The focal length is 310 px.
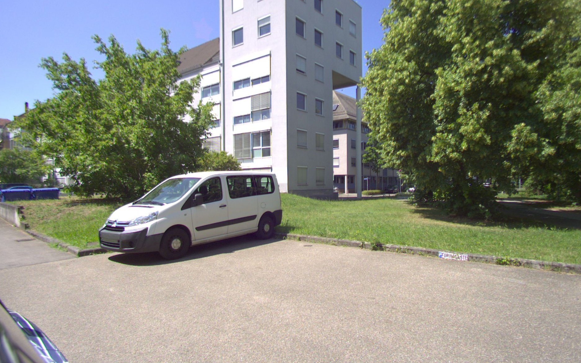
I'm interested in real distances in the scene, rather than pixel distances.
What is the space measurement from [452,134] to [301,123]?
17.1 m

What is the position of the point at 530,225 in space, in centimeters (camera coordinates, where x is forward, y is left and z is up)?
(879, -667, -118)

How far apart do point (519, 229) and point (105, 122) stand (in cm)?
1628

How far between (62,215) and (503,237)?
13.8 m

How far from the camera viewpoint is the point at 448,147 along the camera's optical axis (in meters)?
10.6

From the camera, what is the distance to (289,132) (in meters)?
25.1

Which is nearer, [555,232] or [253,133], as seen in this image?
[555,232]

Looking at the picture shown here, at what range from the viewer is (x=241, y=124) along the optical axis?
27.7 meters

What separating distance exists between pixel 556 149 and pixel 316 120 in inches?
763

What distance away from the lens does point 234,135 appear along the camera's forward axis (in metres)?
28.1

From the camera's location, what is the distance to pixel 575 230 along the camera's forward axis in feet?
25.6

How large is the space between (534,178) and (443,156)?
79.4 ft

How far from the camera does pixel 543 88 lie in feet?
31.3

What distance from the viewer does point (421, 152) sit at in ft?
36.7

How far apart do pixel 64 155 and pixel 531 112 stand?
1815cm

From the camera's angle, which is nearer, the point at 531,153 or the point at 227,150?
the point at 531,153

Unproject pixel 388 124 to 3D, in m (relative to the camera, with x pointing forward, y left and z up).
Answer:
(12.46, -3.88, 2.22)

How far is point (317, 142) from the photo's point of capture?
92.3 feet

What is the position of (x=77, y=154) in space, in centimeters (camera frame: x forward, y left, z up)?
(1423, 989, 122)

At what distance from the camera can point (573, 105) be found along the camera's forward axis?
867 cm

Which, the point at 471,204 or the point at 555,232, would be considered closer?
the point at 555,232

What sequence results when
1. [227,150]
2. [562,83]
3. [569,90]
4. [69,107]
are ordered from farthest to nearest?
[227,150] → [69,107] → [569,90] → [562,83]

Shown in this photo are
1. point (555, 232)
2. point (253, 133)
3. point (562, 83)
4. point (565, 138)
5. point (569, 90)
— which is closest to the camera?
point (555, 232)
